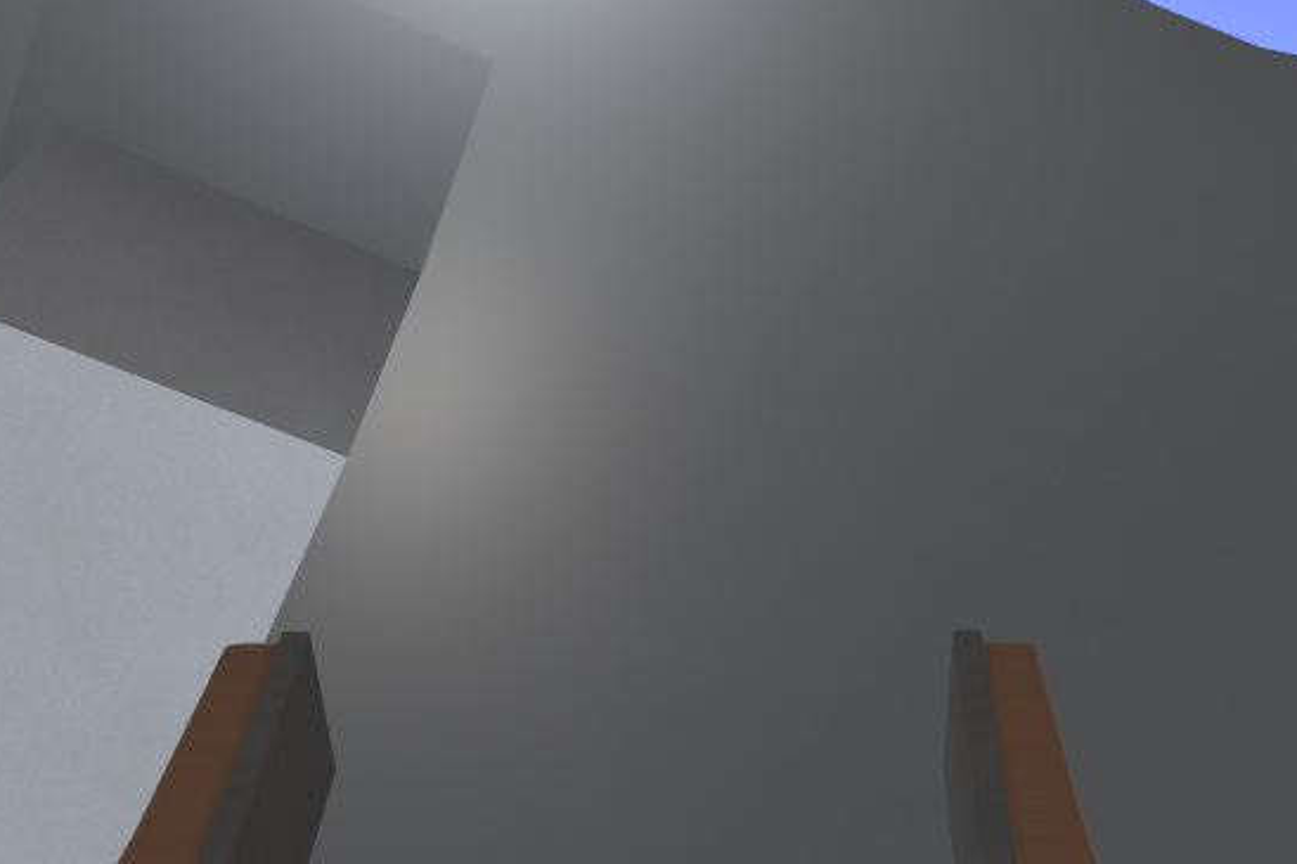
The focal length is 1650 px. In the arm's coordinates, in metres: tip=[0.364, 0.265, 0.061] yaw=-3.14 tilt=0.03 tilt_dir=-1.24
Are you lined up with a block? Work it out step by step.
Block: pixel (72, 507)
Spot straight below the gripper: (695, 182)
Offset right in the picture ≈ -0.062 m
Offset up in the picture ≈ -0.019 m
Picture right, in the arm's axes = (cos(yaw), sin(yaw)) = (cos(-3.14), sin(-3.14)) = (-1.000, -0.002)
Picture up, in the arm's axes = (-sin(yaw), cos(yaw)) = (0.002, -1.000)
Move = offset right × picture right + offset up × picture up = -0.062 × (-1.000, -0.002) + (-0.019) × (0.002, -1.000) = (0.062, 0.019) m
Goal = tip + move = (0.364, 0.265) + (0.062, 0.019) = (0.426, 0.284) m
Distance to move = √(0.062² + 0.019²) = 0.065 m
Lined up (within 0.02 m)? 0.065 ≥ 0.02, so no
